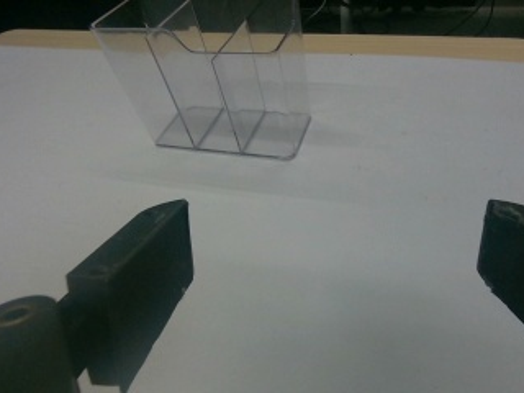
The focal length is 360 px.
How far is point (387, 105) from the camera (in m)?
0.303
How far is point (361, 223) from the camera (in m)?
0.225
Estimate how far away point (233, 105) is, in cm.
24.2
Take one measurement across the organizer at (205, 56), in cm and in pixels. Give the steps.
Actual size ≈ 13.4 cm
Edges: (118, 79), (305, 79)
Size in pixels = 305 - 118 = 187 px
